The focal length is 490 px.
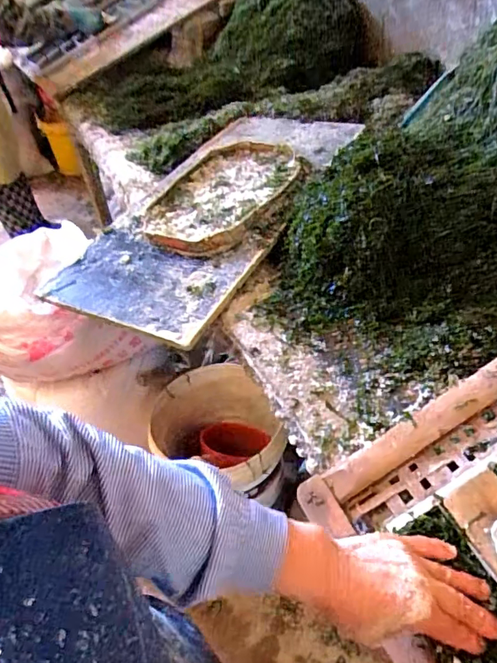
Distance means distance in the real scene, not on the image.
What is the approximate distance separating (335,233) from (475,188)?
0.233m

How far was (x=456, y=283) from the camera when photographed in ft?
2.445

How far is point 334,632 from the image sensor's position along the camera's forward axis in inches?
43.38

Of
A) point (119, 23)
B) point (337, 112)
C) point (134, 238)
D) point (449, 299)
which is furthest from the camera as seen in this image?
point (119, 23)

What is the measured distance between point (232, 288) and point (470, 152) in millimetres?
472

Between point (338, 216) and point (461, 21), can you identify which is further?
point (461, 21)

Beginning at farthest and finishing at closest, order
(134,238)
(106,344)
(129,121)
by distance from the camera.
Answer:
(129,121), (106,344), (134,238)

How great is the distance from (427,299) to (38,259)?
2.890 feet

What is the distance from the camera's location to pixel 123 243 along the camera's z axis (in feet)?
3.055

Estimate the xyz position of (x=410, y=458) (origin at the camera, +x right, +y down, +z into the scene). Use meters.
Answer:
(0.170, 0.133, 0.513)

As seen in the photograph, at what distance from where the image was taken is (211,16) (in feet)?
5.493

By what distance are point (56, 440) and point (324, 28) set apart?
1.615 metres

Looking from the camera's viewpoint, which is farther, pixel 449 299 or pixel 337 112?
pixel 337 112

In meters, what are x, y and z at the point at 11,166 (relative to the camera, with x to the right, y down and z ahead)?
(-0.974, -0.678, 2.015)

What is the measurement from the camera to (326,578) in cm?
36.6

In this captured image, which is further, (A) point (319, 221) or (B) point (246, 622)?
(B) point (246, 622)

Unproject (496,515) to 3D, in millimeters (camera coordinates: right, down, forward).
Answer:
(214, 159, 424)

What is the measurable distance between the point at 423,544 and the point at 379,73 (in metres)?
1.286

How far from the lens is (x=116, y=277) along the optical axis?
2.837 feet

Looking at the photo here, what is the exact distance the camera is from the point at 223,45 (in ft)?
5.310

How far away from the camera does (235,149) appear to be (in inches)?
42.48

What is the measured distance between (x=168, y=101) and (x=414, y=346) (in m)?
1.155

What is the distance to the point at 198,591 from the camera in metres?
0.350
